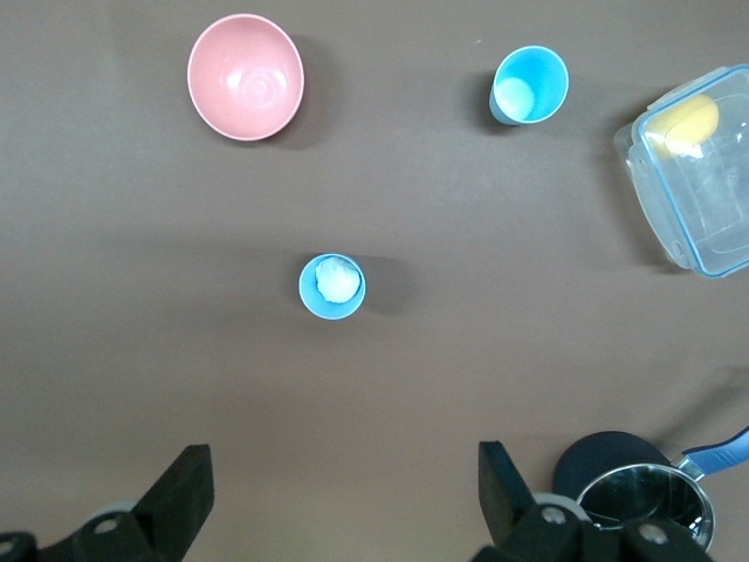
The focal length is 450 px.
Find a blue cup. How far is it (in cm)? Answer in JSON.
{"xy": [531, 79], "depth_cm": 52.2}
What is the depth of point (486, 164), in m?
0.56
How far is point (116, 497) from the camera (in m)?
0.69
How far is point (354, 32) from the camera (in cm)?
54.1
